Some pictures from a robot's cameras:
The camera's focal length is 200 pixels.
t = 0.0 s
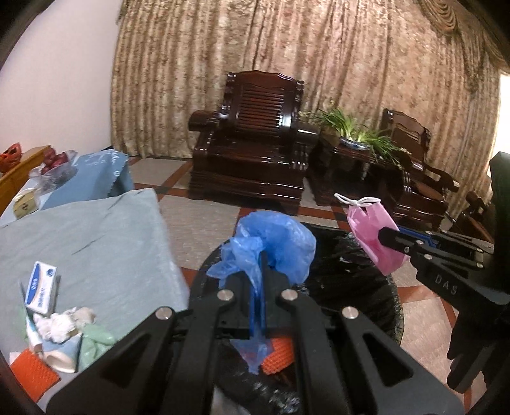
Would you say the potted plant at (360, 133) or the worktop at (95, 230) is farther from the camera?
Of the potted plant at (360, 133) and the worktop at (95, 230), the more remote from the camera is the potted plant.
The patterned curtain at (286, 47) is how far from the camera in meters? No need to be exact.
Measured from the camera, the patterned curtain at (286, 47) is 1.4 meters away.
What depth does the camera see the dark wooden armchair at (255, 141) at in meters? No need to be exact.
The distance between the lens and the dark wooden armchair at (255, 141) is 1.7 meters.
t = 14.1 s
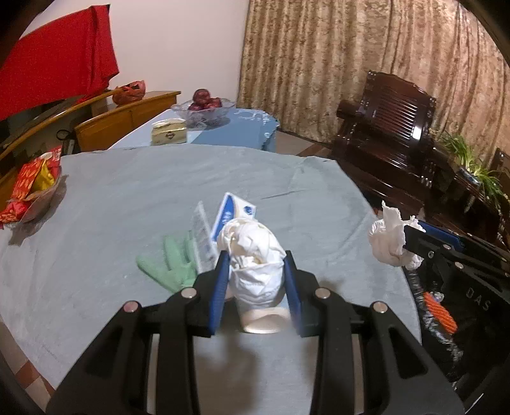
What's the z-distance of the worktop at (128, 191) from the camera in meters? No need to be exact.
By my estimate, the worktop at (128, 191) is 0.4 meters from the camera.
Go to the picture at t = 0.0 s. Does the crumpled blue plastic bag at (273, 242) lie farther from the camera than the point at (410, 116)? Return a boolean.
False
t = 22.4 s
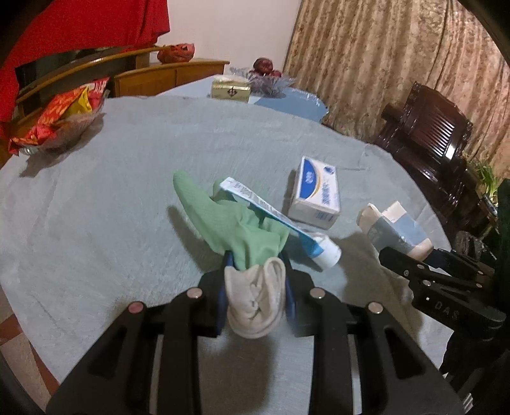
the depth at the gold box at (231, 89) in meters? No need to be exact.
In camera coordinates, the gold box at (231, 89) has a depth of 0.5 meters.
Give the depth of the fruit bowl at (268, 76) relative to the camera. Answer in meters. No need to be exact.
The depth of the fruit bowl at (268, 76) is 0.6 meters.
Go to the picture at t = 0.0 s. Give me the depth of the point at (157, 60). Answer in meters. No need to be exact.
Measured from the camera, the point at (157, 60) is 1.5 meters away.
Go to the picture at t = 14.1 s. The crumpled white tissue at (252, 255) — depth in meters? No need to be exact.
The distance between the lens and the crumpled white tissue at (252, 255) is 0.1 meters.
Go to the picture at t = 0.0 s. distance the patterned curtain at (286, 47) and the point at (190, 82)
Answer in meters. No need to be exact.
The vector from the patterned curtain at (286, 47) to the point at (190, 82) has a length of 1.0 meters.
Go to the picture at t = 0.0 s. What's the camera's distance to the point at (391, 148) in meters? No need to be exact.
From where the picture was taken, the point at (391, 148) is about 1.3 meters away.
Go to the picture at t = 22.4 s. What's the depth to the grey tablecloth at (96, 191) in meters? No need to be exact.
The depth of the grey tablecloth at (96, 191) is 0.2 meters.
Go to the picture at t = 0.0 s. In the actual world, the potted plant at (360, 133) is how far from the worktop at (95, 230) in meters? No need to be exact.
The distance separating the potted plant at (360, 133) and the worktop at (95, 230) is roughly 1.7 meters.
